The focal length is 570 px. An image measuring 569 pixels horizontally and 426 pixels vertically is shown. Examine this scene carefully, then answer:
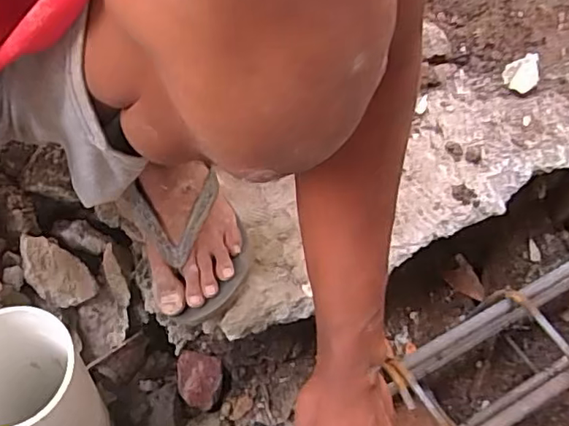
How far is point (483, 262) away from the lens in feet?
2.932

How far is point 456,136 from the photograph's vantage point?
2.486ft

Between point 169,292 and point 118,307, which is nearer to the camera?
point 169,292

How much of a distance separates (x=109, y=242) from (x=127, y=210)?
3.46 inches

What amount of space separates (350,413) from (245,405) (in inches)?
11.77

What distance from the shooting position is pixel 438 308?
86.1 centimetres

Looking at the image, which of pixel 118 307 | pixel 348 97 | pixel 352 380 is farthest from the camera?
pixel 118 307

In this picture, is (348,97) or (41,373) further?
(41,373)

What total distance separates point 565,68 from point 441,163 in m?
0.263

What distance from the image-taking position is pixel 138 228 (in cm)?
66.9

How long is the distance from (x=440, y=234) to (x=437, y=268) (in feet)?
0.732

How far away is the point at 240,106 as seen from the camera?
216 millimetres

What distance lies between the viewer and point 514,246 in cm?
94.7

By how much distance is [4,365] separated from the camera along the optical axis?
52.8 cm

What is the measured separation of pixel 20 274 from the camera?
2.233ft

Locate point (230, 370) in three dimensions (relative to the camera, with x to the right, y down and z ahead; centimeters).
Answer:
(-7.4, 20.8, 74.3)

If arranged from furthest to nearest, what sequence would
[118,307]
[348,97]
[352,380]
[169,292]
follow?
1. [118,307]
2. [169,292]
3. [352,380]
4. [348,97]

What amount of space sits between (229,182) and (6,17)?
41.4 cm

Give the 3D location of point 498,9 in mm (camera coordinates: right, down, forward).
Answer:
(279, -271, 834)

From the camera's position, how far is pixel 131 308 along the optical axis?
748mm

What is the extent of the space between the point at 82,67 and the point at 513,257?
30.85 inches

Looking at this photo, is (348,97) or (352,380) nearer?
(348,97)

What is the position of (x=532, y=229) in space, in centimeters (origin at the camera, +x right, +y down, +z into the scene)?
(37.0, 2.8, 94.6)
